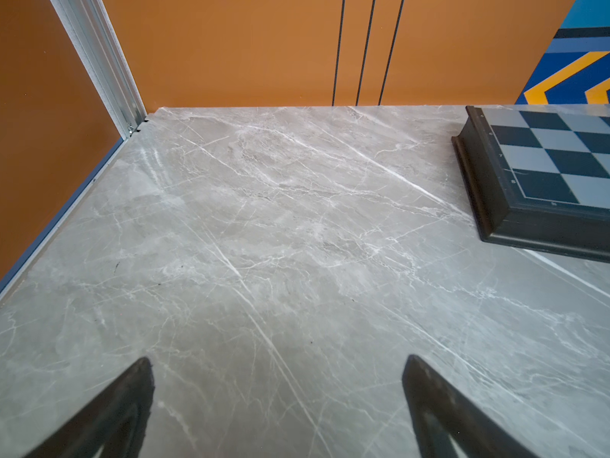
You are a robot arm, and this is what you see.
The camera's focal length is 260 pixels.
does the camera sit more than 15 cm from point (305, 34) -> Yep
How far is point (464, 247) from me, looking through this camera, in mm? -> About 233 mm
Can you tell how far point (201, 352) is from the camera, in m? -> About 0.170 m
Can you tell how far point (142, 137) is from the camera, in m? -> About 0.335 m
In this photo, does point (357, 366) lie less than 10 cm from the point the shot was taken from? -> Nope
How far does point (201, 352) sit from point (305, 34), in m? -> About 0.383 m
